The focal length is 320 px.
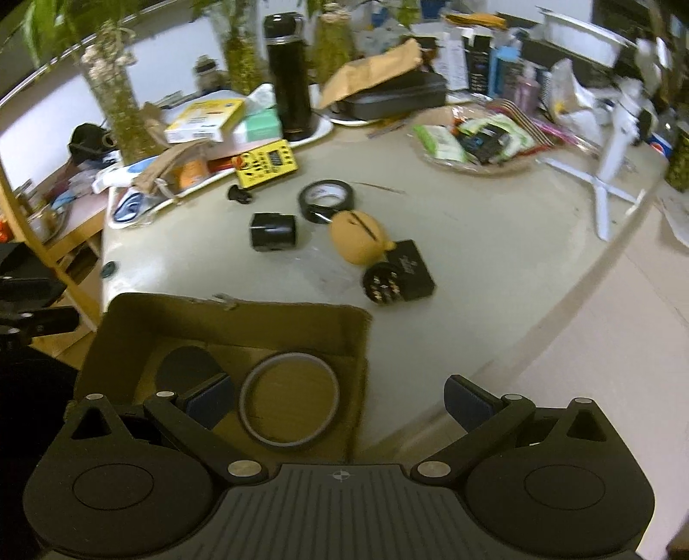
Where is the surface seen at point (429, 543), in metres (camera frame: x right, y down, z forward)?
(0.013, 0.037, 0.037)

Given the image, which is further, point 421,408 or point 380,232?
point 380,232

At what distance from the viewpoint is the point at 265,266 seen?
1.167ft

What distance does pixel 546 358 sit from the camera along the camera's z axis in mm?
283

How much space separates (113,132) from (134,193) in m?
0.209

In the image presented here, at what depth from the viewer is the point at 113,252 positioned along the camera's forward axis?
16.06 inches

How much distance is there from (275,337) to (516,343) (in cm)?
22.4

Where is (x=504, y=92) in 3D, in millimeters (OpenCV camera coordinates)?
(369, -467, 549)

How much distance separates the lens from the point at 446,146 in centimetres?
42.7

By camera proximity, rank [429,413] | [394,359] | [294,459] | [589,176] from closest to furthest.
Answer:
[294,459] < [429,413] < [394,359] < [589,176]

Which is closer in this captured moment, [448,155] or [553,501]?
[553,501]

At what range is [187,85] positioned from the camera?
807 millimetres

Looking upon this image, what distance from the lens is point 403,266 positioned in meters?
0.317

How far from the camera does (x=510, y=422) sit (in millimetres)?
72

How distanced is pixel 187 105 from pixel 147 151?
12.8 centimetres

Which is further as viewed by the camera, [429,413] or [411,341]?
[411,341]

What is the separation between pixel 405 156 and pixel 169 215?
1.257 ft

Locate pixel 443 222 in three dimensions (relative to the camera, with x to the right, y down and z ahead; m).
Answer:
(0.125, -0.094, 0.375)

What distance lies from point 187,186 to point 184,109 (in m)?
0.176

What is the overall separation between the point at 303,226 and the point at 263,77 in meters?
0.387

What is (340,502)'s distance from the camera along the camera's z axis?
4.8 cm

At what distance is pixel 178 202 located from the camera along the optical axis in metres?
0.415

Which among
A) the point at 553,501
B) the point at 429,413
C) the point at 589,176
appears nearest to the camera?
the point at 553,501
